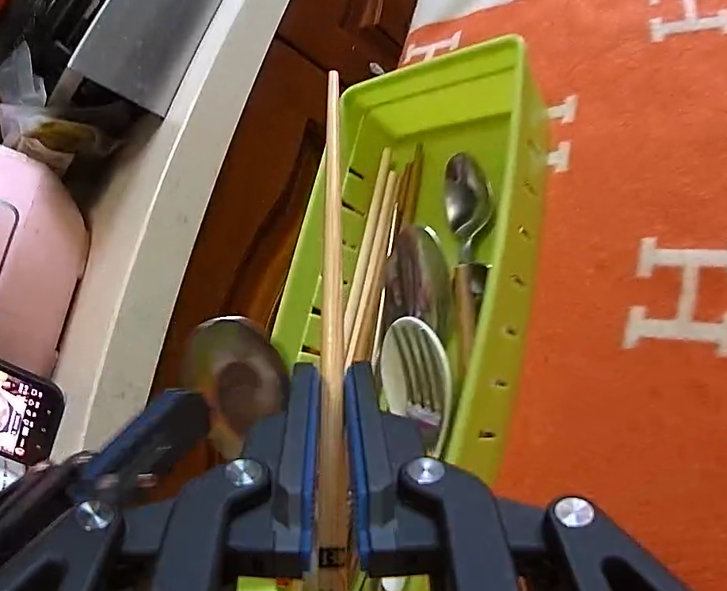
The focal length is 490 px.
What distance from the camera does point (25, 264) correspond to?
0.298 meters

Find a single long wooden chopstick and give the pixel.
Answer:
(333, 211)

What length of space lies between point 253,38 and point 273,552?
355mm

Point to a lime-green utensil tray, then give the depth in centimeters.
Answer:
(523, 195), 18.3 centimeters

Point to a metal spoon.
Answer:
(237, 377)

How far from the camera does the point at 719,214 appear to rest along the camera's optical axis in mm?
151

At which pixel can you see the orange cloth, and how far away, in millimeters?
(725, 179), 151 millimeters

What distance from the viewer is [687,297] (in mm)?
154

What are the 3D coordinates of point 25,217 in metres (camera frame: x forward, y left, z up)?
(0.297, 0.254, 0.054)

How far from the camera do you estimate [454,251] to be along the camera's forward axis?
0.236 m

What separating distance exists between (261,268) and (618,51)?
296mm

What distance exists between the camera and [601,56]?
20.4cm

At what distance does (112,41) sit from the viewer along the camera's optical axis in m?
0.293

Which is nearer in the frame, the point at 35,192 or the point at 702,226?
the point at 702,226

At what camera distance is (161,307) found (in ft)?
0.955

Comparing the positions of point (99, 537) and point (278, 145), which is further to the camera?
point (278, 145)

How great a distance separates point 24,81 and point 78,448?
0.329 meters

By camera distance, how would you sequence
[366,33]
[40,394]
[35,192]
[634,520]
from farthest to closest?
[366,33]
[35,192]
[40,394]
[634,520]

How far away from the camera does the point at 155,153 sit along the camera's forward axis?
0.317 metres

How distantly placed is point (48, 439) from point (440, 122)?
351 mm

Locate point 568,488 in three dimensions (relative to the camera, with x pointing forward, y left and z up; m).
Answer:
(0.165, -0.079, -0.075)
